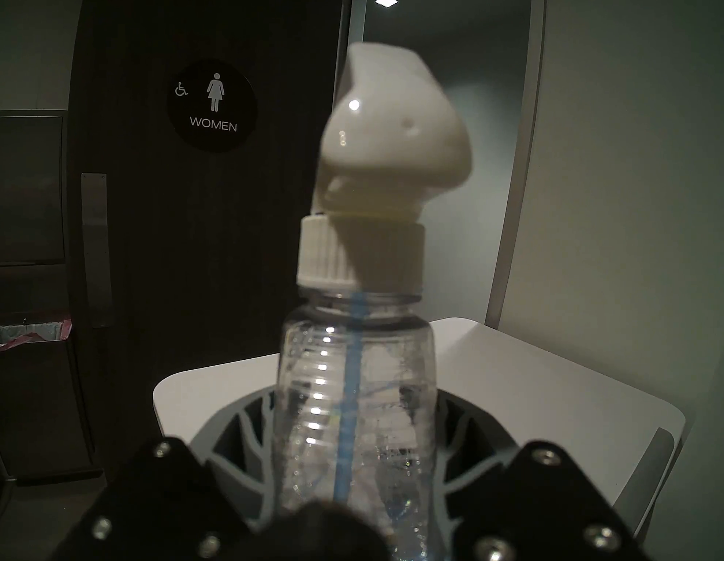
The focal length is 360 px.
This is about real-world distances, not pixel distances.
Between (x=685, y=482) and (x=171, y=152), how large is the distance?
1.386 metres

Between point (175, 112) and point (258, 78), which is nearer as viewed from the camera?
point (175, 112)

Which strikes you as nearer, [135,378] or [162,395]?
[162,395]

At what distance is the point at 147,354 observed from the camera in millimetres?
1205

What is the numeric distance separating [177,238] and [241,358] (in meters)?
0.547

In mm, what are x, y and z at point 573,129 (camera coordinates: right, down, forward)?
(402, -288, 637)

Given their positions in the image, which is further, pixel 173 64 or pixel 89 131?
pixel 173 64

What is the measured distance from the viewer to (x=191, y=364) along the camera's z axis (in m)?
1.307

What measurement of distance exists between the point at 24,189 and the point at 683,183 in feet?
5.739

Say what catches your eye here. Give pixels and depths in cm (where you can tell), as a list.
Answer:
- cleaner bottle (355, 380)
- white table (522, 380): 54.8 cm
- WOMEN sign (213, 107): 112.9 cm
- waste bin (20, 335): 109.4 cm

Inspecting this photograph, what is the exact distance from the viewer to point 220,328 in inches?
52.64

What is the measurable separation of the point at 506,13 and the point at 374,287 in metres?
3.077

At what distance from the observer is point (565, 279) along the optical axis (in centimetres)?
66.9

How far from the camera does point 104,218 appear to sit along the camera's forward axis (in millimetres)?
1024

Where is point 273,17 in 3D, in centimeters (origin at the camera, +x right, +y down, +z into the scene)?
(-31.0, -93.6, 116.1)

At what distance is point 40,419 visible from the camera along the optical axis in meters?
1.165

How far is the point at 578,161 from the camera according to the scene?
63.4 cm

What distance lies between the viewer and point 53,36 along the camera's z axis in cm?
89.7
